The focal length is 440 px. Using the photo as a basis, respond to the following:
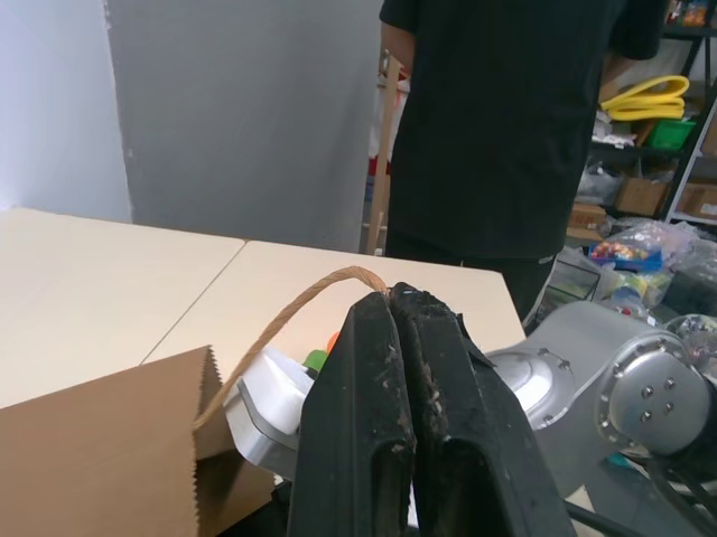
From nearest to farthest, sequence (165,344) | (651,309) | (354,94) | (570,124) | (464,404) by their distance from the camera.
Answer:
(464,404)
(165,344)
(570,124)
(354,94)
(651,309)

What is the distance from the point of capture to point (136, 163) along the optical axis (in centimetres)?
91.5

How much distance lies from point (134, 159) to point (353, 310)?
980mm

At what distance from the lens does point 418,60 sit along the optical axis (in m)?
0.774

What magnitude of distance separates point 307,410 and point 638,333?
0.621 feet

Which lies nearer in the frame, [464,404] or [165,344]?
[464,404]

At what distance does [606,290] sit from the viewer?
141.1 cm

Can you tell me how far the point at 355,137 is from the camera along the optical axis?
38.82 inches

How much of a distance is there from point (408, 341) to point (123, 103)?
0.976m

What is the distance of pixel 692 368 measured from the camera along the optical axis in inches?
8.15

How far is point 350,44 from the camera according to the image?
89.0 cm

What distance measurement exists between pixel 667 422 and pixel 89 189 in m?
0.922

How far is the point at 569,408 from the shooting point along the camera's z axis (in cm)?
18.5

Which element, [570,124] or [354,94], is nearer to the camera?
[570,124]

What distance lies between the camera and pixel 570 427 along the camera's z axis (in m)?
0.188

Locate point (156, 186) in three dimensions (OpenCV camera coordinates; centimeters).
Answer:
(-43.9, -18.0, 94.6)

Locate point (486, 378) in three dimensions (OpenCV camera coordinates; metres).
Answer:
(0.019, 0.016, 0.066)

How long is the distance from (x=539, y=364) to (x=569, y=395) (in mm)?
21

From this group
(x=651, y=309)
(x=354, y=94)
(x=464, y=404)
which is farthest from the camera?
(x=651, y=309)

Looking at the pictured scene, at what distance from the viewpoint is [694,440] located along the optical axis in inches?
8.41

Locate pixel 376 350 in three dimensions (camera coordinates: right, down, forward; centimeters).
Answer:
(0.3, 1.3, 6.9)

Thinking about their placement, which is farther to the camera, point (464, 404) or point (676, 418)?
point (676, 418)

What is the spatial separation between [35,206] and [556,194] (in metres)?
0.893
